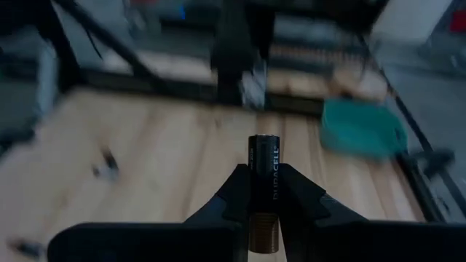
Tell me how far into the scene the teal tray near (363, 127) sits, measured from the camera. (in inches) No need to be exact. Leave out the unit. 20
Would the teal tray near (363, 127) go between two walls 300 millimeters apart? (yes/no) Yes
